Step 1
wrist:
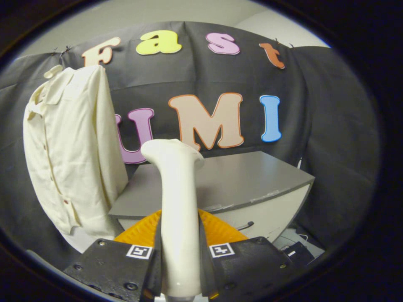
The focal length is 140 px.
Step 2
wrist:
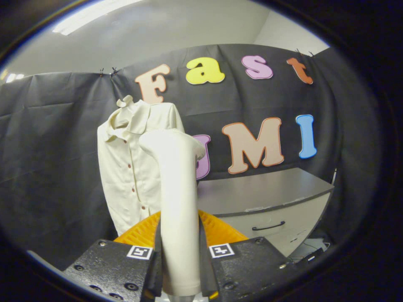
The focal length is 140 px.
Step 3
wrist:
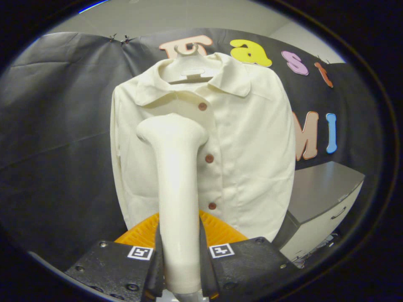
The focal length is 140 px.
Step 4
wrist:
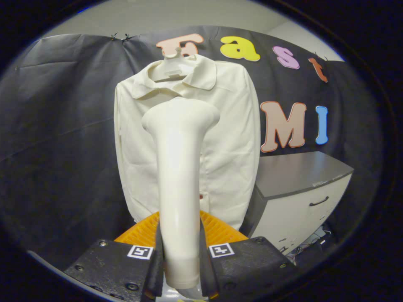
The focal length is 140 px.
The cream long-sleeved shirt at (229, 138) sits thirteen inches from the camera.
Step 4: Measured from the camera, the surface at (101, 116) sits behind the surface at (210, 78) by six inches.
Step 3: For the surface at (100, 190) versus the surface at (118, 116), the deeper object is the surface at (100, 190).
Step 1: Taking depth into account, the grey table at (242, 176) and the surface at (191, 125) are fifteen inches apart.
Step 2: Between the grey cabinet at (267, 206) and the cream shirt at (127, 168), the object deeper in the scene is the cream shirt.
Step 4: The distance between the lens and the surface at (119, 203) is nineteen inches.
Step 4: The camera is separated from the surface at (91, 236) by thirteen inches.
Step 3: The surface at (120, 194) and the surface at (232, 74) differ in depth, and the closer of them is the surface at (232, 74).
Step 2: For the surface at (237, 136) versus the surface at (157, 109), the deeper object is the surface at (237, 136).
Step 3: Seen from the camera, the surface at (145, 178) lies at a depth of ten inches.
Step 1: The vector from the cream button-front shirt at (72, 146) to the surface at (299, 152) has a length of forty-nine inches.
